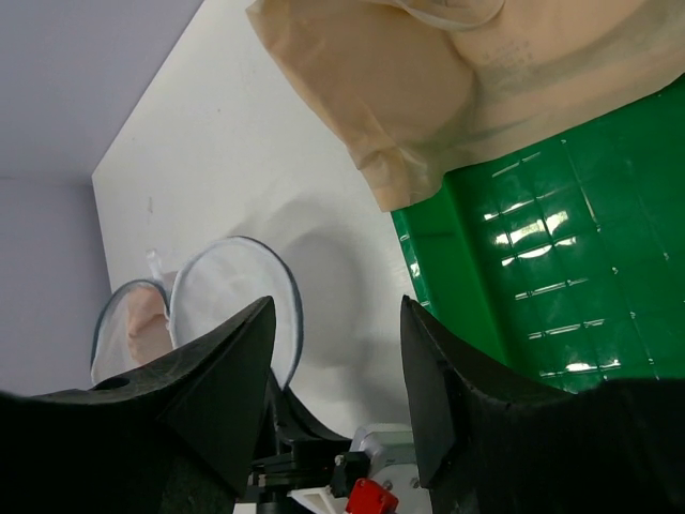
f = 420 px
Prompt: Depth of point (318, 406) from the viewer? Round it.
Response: 17 inches.

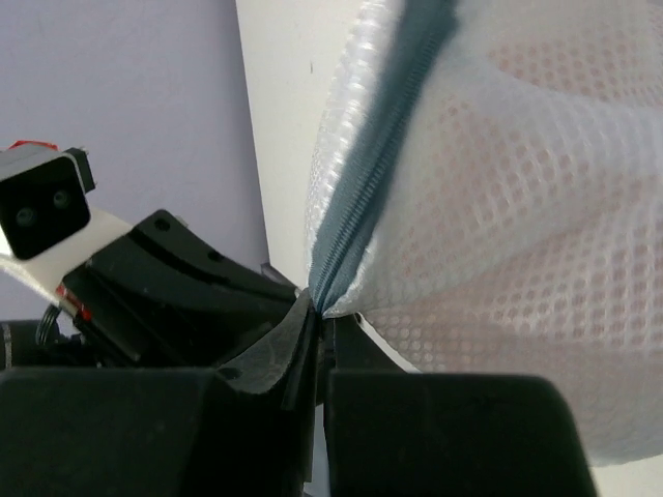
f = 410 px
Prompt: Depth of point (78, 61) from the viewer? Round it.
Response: 21 inches.

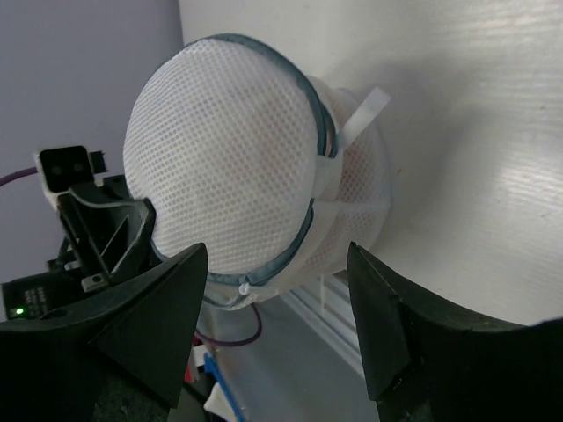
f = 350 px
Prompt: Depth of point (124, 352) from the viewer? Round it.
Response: 3 inches.

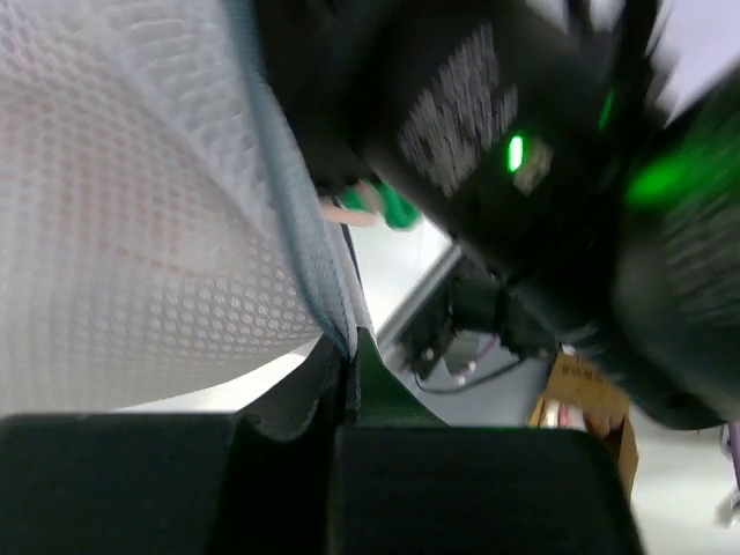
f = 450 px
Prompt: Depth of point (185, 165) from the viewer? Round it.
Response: 6 inches.

